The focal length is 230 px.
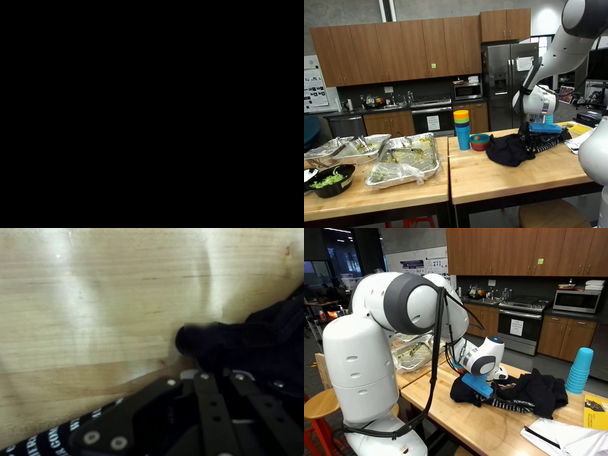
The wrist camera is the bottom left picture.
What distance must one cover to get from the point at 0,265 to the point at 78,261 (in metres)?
0.04

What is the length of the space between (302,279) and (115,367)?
0.15m

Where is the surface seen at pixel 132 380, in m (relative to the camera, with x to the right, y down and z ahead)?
(-0.014, 0.029, 0.176)

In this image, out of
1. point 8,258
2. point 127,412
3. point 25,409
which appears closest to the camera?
point 127,412

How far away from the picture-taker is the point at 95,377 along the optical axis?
0.17 meters

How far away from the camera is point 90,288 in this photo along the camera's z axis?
0.506 ft

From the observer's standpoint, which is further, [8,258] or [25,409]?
[25,409]

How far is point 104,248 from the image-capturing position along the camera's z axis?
14.8cm

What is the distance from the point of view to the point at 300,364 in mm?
159

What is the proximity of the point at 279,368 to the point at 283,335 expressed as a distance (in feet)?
0.09

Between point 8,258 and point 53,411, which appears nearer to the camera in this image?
point 8,258

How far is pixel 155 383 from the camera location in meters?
0.12

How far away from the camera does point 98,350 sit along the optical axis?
0.17 metres

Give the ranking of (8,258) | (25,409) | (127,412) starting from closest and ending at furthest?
(127,412)
(8,258)
(25,409)

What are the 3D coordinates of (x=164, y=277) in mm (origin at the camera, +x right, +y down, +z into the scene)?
(9, -43, 157)

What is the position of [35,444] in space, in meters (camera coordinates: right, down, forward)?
(-0.082, 0.072, 0.171)

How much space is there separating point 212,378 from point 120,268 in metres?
0.09

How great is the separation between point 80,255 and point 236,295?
0.358 ft

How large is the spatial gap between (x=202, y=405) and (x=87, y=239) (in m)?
0.12

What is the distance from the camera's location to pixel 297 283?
16.8 centimetres

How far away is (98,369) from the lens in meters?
0.17

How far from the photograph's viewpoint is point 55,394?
0.567 feet

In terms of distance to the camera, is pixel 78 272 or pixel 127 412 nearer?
pixel 127 412
